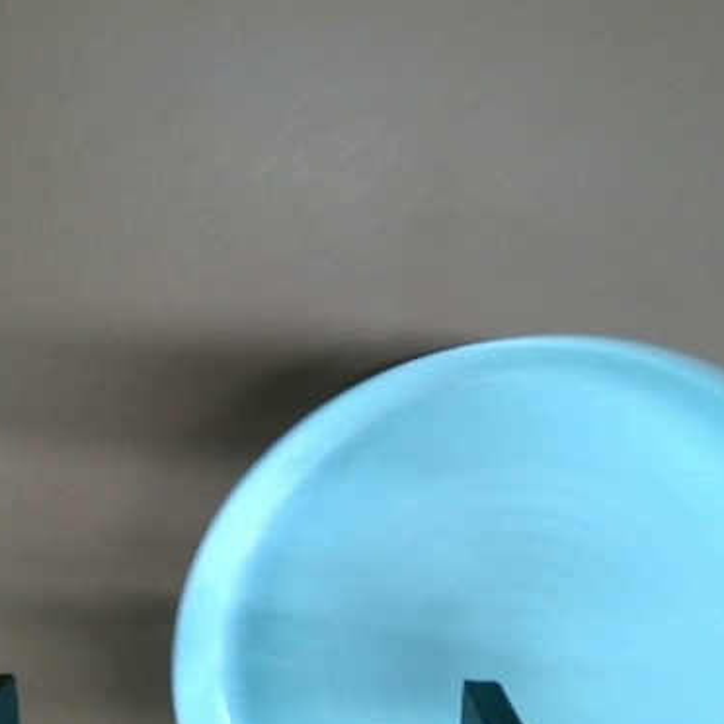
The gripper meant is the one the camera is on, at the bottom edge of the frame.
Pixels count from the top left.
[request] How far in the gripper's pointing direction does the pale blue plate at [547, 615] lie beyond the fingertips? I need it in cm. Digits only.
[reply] 4.3
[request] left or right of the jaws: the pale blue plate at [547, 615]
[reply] right
